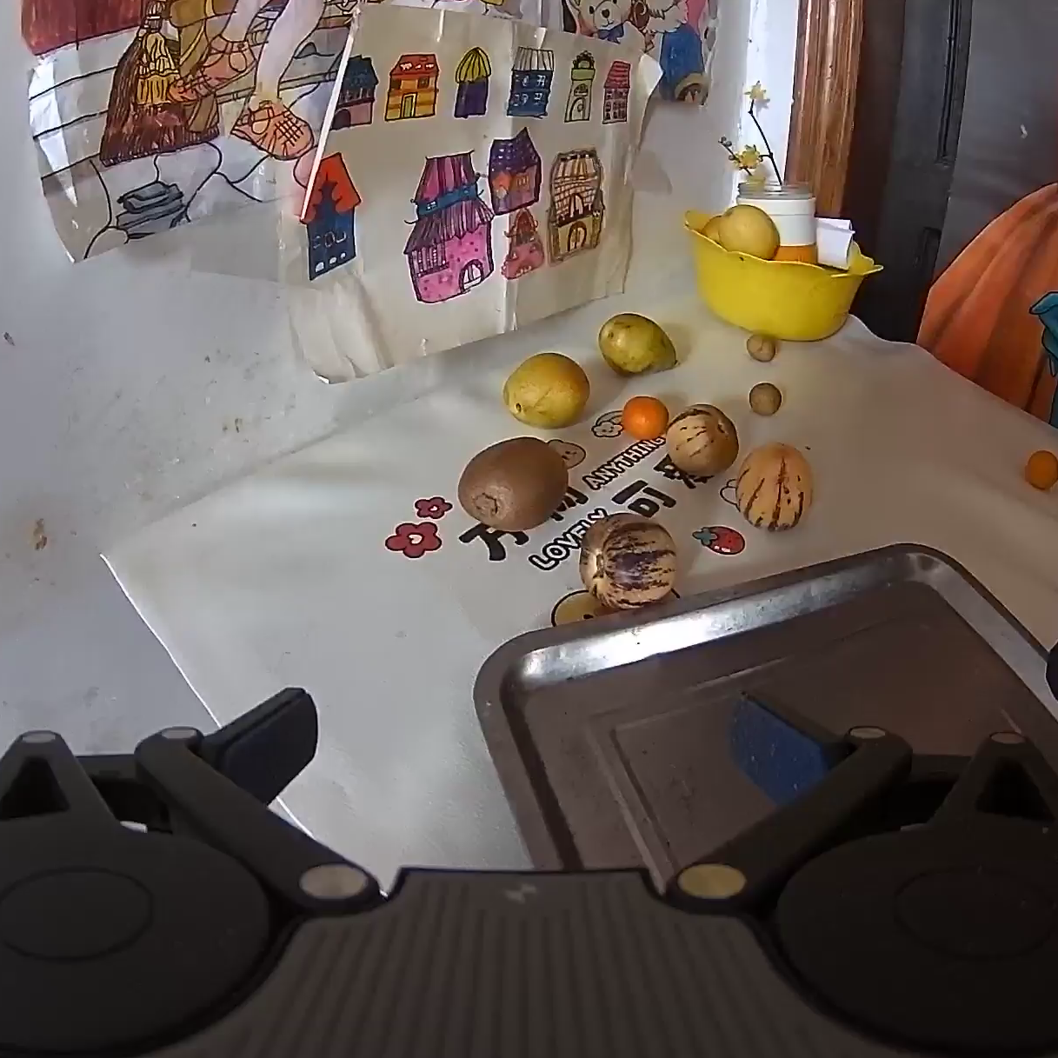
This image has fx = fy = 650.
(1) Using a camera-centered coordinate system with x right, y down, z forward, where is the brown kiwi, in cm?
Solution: (-0.5, -3.1, 34.9)
